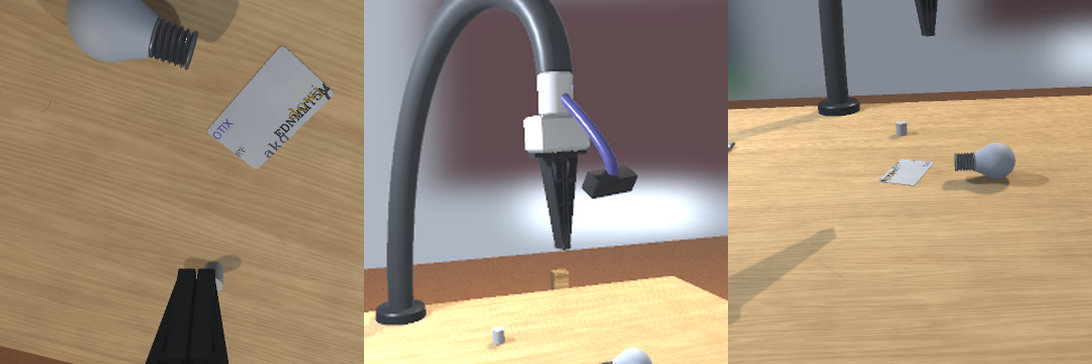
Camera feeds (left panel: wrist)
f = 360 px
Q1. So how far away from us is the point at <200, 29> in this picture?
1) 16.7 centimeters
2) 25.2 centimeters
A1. 2) 25.2 centimeters

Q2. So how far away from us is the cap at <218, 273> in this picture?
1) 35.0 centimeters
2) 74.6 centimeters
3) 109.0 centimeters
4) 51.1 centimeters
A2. 1) 35.0 centimeters

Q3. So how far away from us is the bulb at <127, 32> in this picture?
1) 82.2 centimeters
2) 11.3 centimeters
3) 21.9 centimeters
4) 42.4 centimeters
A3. 3) 21.9 centimeters

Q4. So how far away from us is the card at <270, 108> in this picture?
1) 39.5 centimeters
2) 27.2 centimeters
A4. 2) 27.2 centimeters

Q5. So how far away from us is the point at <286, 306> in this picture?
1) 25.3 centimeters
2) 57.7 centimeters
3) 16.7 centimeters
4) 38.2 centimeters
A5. 4) 38.2 centimeters

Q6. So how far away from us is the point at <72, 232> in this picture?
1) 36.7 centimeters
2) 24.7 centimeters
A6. 1) 36.7 centimeters

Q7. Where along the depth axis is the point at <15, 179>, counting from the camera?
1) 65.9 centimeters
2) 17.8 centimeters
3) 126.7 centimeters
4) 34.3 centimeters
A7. 4) 34.3 centimeters

